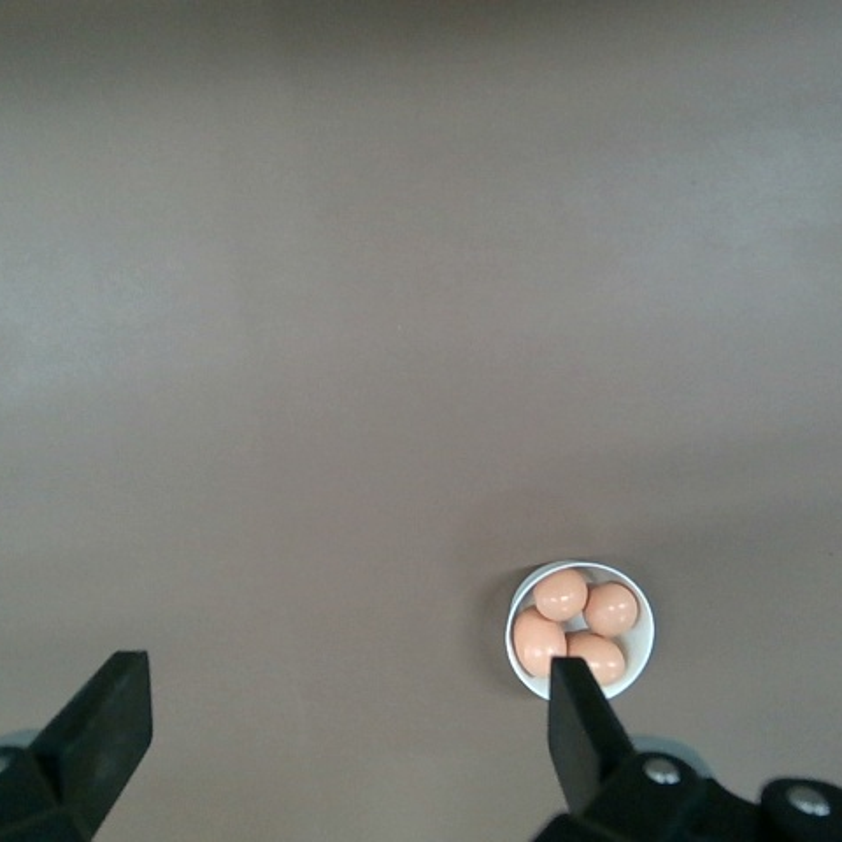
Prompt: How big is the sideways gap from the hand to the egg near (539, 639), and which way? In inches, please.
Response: About 4.8 inches right, I think.

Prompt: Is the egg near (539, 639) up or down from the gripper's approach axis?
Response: You'd move down.

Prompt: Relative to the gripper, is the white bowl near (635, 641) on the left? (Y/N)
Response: N

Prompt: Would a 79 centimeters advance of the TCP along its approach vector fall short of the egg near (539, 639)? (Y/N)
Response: N

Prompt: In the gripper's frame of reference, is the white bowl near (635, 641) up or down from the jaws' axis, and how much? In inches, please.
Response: Move the gripper 6.2 inches down.

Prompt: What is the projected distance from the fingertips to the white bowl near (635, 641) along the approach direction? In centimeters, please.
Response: Around 35.8 centimeters to go.

